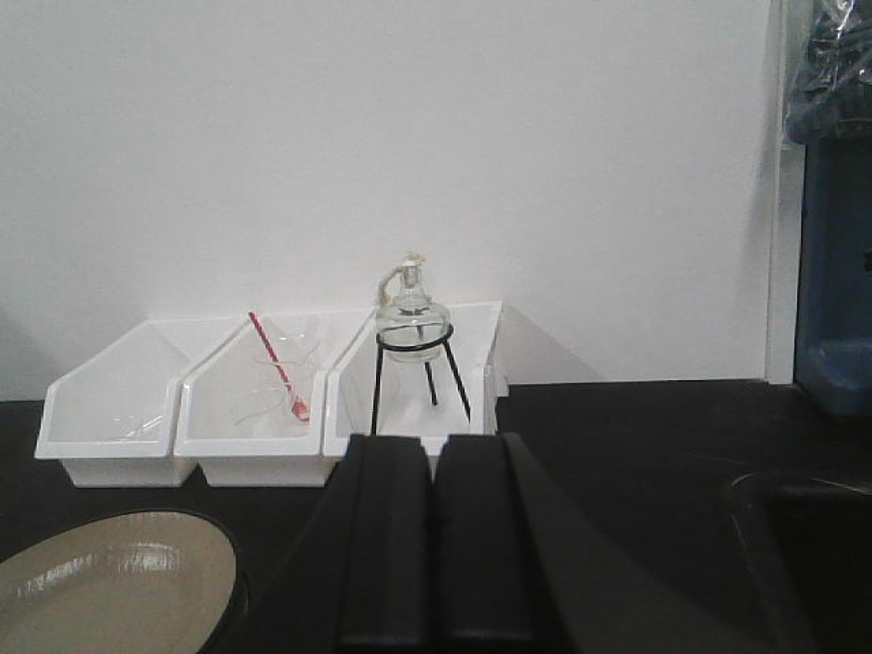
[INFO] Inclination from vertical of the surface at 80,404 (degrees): 5
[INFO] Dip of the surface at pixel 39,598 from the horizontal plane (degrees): 29
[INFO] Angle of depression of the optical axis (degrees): 23
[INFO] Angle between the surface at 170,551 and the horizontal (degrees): 31
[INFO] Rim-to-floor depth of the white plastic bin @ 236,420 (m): 0.095
